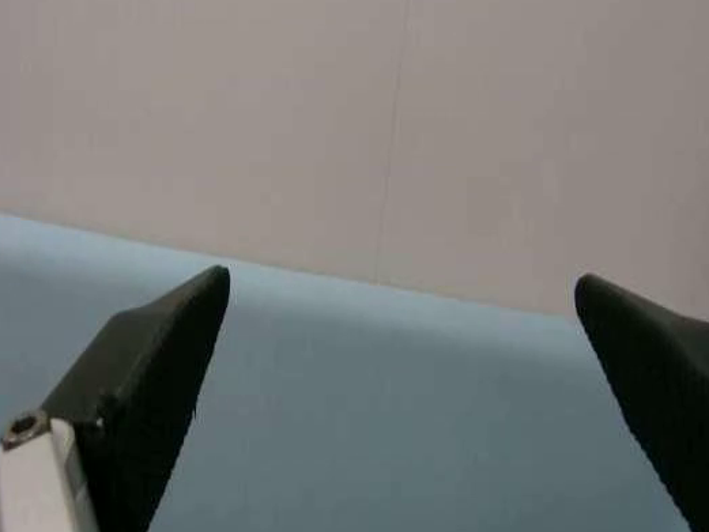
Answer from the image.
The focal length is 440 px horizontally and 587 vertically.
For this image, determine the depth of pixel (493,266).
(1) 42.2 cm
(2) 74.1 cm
(2)
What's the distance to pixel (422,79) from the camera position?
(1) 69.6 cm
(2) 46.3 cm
(1)
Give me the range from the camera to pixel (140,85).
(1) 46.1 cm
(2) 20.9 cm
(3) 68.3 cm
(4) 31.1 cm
(3)
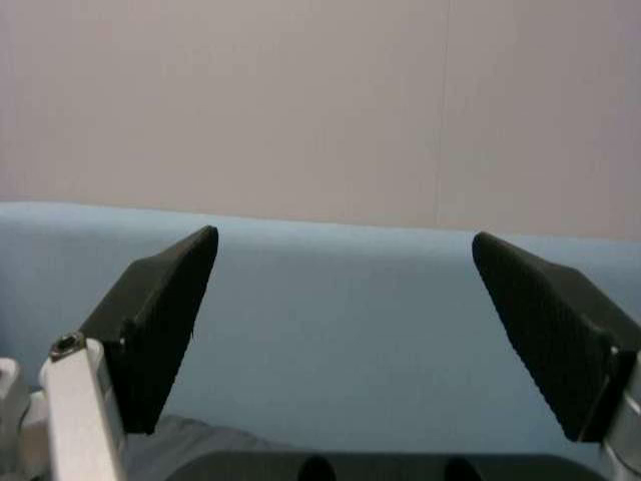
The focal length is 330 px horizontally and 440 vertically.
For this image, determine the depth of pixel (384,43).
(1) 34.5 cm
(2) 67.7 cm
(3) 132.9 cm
(2)
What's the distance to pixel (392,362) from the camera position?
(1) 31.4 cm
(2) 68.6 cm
(2)
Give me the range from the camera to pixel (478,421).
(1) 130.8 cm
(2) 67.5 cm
(2)
